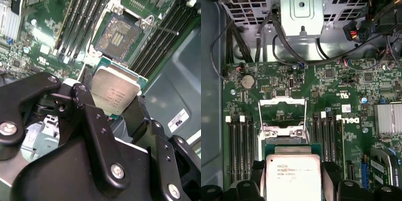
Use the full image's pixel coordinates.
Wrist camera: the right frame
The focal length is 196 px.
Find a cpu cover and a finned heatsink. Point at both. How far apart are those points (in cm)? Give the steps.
Cpu cover: pixel (282, 101), depth ≈ 29.7 cm
Finned heatsink: pixel (391, 117), depth ≈ 27.6 cm
Gap across the image ≈ 15.7 cm
Depth gap = 29.7 - 27.6 = 2.1 cm
Total distance = sqrt(gap across the image^2 + depth gap^2) = sqrt(15.7^2 + 2.1^2) = 15.8 cm
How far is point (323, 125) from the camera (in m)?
0.284
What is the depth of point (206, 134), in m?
0.241
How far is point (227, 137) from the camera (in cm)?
29.0
